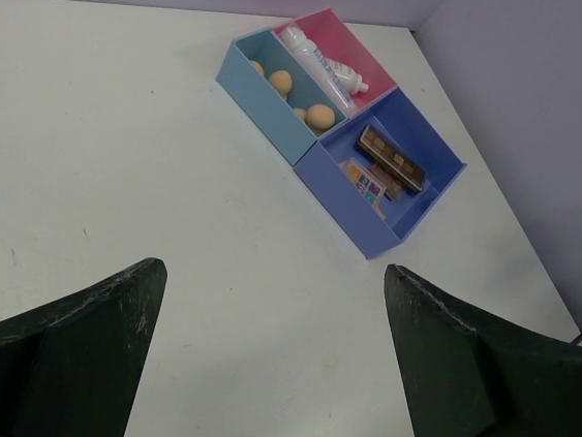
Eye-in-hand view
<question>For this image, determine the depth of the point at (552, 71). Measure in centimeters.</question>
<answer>72.3 centimeters</answer>
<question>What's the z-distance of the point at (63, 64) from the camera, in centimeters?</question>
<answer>47.3 centimeters</answer>
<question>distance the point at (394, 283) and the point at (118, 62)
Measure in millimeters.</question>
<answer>501 millimeters</answer>
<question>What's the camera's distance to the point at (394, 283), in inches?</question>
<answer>5.3 inches</answer>
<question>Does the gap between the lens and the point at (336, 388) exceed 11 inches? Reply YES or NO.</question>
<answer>YES</answer>
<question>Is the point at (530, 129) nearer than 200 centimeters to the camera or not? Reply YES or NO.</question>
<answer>YES</answer>
